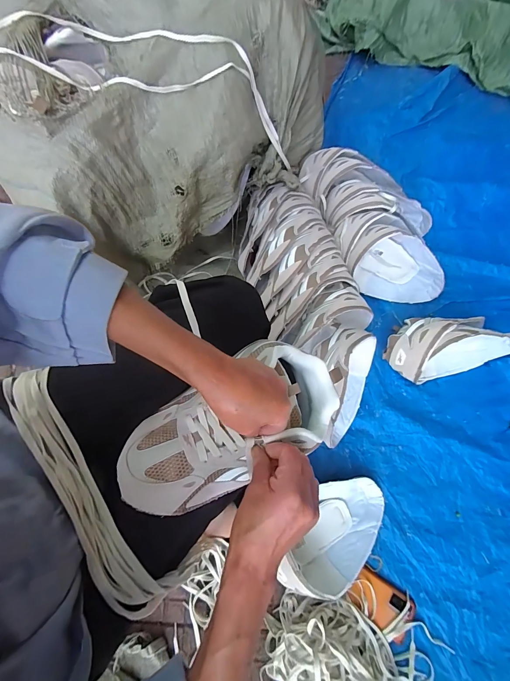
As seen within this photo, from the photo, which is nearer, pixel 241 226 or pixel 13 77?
pixel 13 77

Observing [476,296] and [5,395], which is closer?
[5,395]

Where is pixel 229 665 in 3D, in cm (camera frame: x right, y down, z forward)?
(-1.9, 24.2, 23.3)

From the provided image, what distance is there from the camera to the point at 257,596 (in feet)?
0.843

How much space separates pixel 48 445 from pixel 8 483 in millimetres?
44

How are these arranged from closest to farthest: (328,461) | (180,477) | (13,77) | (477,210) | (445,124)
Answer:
(180,477) < (13,77) < (328,461) < (477,210) < (445,124)

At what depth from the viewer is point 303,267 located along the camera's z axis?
0.658 m

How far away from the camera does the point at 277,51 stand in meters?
0.567

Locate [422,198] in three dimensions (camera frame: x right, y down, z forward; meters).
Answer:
(0.466, -0.396, 0.875)

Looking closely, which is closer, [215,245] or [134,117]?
[134,117]

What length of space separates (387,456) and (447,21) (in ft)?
4.437

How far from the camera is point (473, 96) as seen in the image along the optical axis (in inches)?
38.45

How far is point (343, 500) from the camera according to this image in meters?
0.632

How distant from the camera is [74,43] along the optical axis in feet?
1.836

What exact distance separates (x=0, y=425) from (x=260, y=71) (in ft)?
2.321

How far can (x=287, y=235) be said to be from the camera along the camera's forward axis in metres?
0.684

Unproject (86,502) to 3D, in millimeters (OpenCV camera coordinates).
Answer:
(-174, 167, 324)

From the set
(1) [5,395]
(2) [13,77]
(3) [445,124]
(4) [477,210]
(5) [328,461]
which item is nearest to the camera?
(1) [5,395]

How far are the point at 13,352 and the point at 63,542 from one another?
0.604ft

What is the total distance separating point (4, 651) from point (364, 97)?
1.353m

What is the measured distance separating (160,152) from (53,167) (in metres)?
0.179

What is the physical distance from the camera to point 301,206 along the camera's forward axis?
697 millimetres

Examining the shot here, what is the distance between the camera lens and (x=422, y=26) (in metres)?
1.007
